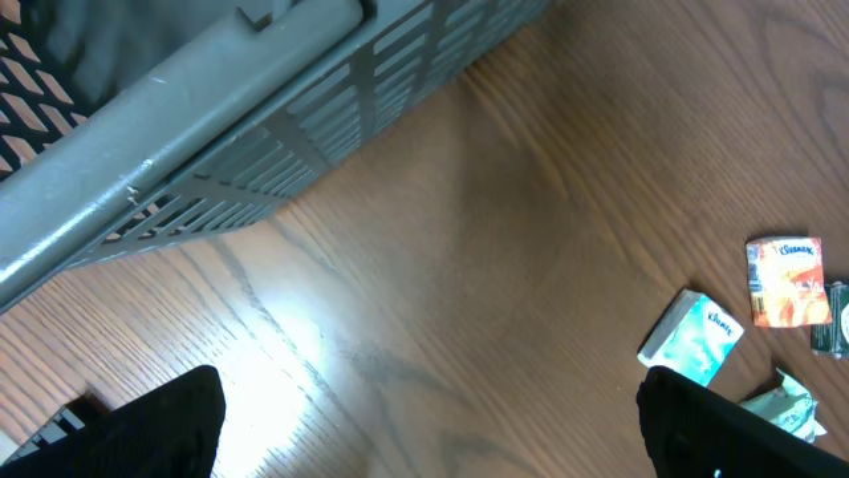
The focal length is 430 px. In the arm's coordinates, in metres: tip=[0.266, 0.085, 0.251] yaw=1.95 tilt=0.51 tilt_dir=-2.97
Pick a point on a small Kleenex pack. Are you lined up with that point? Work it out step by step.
Small Kleenex pack: at (697, 332)
Going straight down, the gripper lands at: (390, 294)
Offset right in the picture ≈ 0.247 m
Offset up in the picture ≈ -0.029 m
Picture right, in the arm's axes = (cos(yaw), sin(yaw)) = (cos(1.95), sin(1.95)) = (-0.370, 0.929)
Picture up, in the arm's axes = (-sin(yaw), cos(yaw)) = (-0.929, -0.370)
Move = offset right × picture right + offset up × picture up = 0.247 × (-0.370, 0.929) + (-0.029) × (-0.929, -0.370) = (-0.064, 0.240) m
Goal = tip + move = (0.266, 0.085) + (-0.064, 0.240) = (0.202, 0.325) m
Distance to move = √((-0.064)² + 0.240²) = 0.248 m
Lined up (within 0.02 m)? 0.248 ≥ 0.02, so no
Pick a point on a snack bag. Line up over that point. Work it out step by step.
Snack bag: at (785, 258)
Going straight down, the gripper lands at: (390, 294)
Offset right in the picture ≈ 0.325 m
Offset up in the picture ≈ 0.031 m
Picture right, in the arm's axes = (cos(yaw), sin(yaw)) = (cos(1.95), sin(1.95)) = (-0.370, 0.929)
Picture up, in the arm's axes = (-sin(yaw), cos(yaw)) = (-0.929, -0.370)
Move = offset right × picture right + offset up × picture up = 0.325 × (-0.370, 0.929) + 0.031 × (-0.929, -0.370) = (-0.149, 0.290) m
Goal = tip + move = (0.266, 0.085) + (-0.149, 0.290) = (0.117, 0.375) m
Distance to move = √((-0.149)² + 0.290²) = 0.326 m
Lined up to begin with (within 0.02 m)? 0.326 ≥ 0.02, so no
